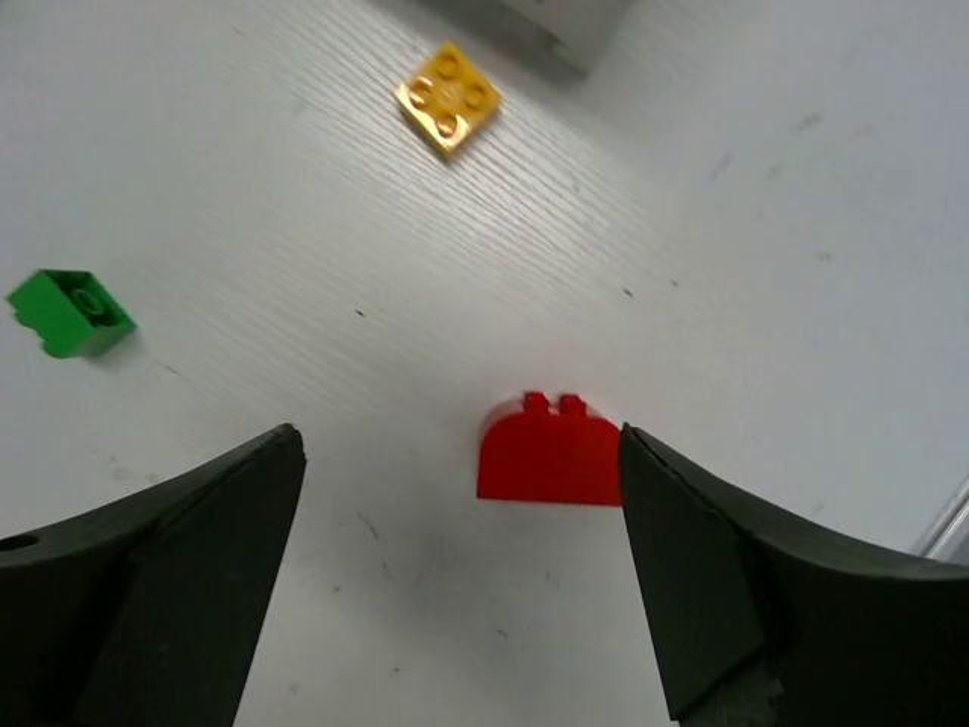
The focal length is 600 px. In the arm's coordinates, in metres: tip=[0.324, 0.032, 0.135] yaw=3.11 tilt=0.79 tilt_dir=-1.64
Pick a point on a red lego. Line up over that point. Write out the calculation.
Red lego: pixel (542, 453)
Going straight down, the gripper lands at: (462, 380)
Gap right in the image ≈ 0.034 m
Gap up in the image ≈ -0.027 m
Image right, in the arm's axes = (cos(yaw), sin(yaw)) = (cos(3.11), sin(3.11)) = (-1.000, 0.032)
Image up, in the arm's axes = (-sin(yaw), cos(yaw)) = (-0.032, -1.000)
Move = gap right × image right + gap up × image up = 0.034 × (-1.000, 0.032) + (-0.027) × (-0.032, -1.000) = (-0.033, 0.028) m
Goal = tip + move = (0.324, 0.032) + (-0.033, 0.028) = (0.291, 0.060) m
Distance to move = √((-0.033)² + 0.028²) = 0.043 m
Lined up before the move (within 0.02 m)? 0.043 ≥ 0.02, so no
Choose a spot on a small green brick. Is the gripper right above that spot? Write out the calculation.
Small green brick: pixel (76, 317)
Going straight down, the gripper lands at: (462, 380)
Gap right in the image ≈ -0.154 m
Gap up in the image ≈ 0.029 m
Image right, in the arm's axes = (cos(yaw), sin(yaw)) = (cos(3.11), sin(3.11)) = (-1.000, 0.032)
Image up, in the arm's axes = (-sin(yaw), cos(yaw)) = (-0.032, -1.000)
Move = gap right × image right + gap up × image up = -0.154 × (-1.000, 0.032) + 0.029 × (-0.032, -1.000) = (0.153, -0.034) m
Goal = tip + move = (0.324, 0.032) + (0.153, -0.034) = (0.477, -0.002) m
Distance to move = √(0.153² + (-0.034)²) = 0.157 m
Lined up (within 0.02 m)? 0.157 ≥ 0.02, so no
